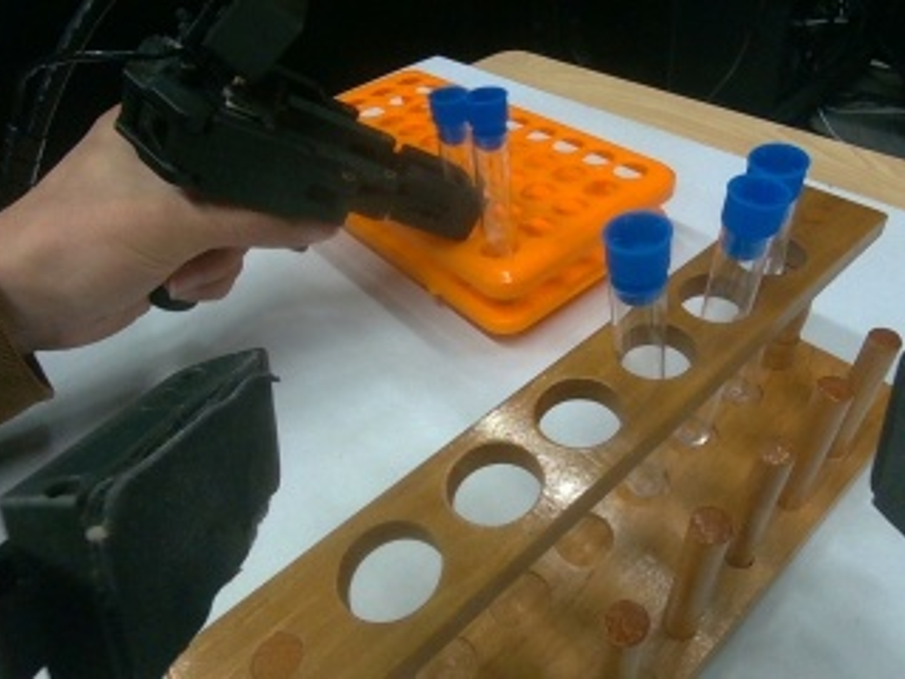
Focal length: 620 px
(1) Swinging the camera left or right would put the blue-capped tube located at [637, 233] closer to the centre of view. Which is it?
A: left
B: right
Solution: B
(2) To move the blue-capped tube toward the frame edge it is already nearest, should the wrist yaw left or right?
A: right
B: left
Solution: B
